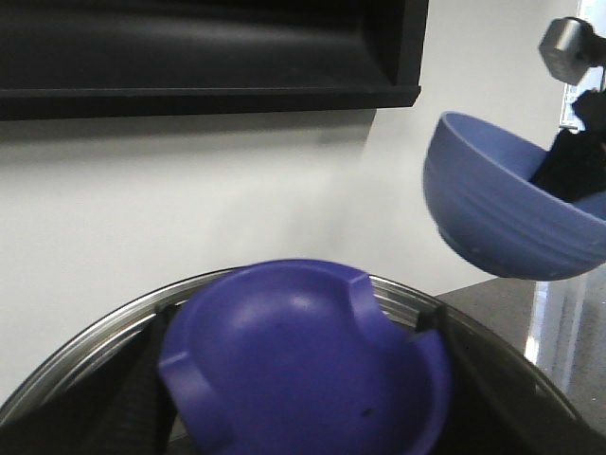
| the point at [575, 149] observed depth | 353 mm |
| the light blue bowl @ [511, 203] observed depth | 284 mm |
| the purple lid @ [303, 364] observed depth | 103 mm |
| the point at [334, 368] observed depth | 102 mm |
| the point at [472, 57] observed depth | 629 mm |
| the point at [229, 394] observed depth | 96 mm |
